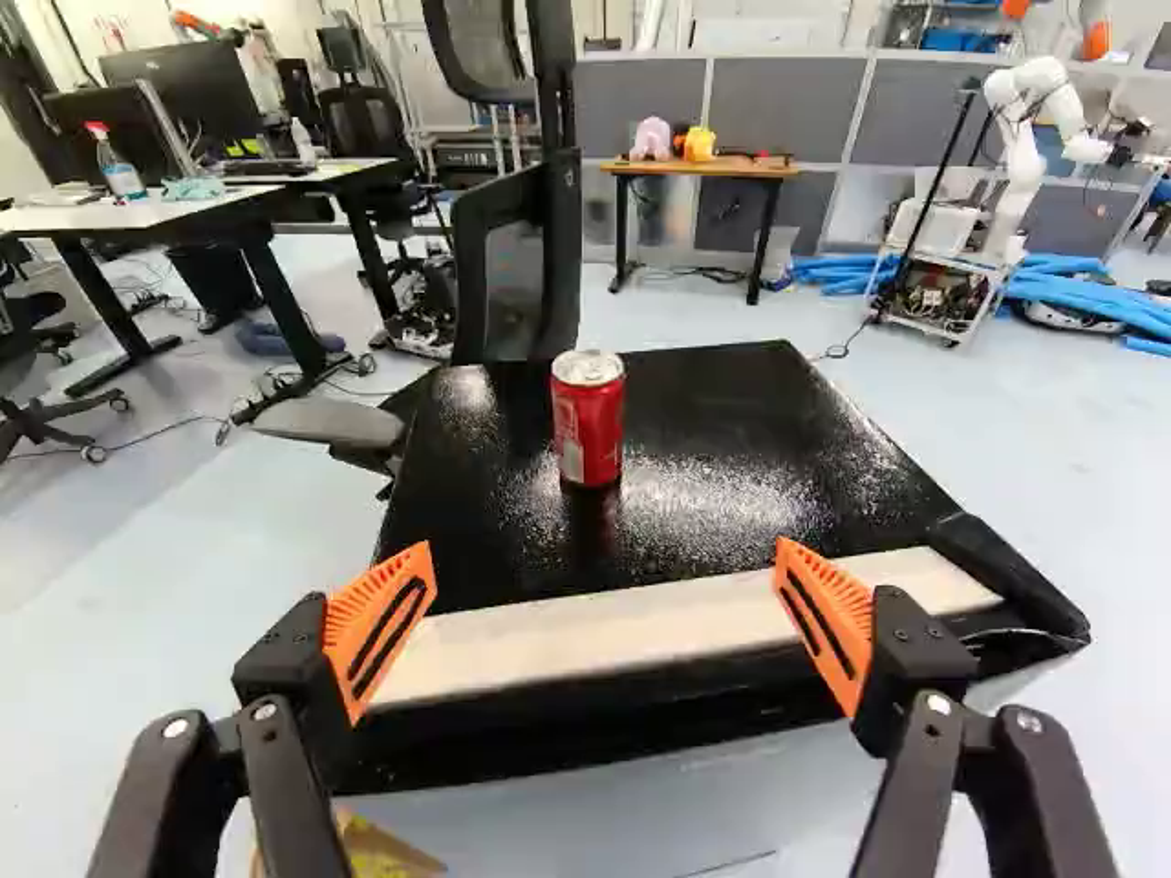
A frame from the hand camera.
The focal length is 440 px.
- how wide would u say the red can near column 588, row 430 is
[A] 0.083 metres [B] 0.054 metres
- B
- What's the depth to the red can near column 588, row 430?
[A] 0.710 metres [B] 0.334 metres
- B
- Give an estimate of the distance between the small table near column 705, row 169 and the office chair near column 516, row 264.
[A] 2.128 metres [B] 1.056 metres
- A
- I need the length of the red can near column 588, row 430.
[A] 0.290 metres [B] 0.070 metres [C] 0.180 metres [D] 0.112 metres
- D
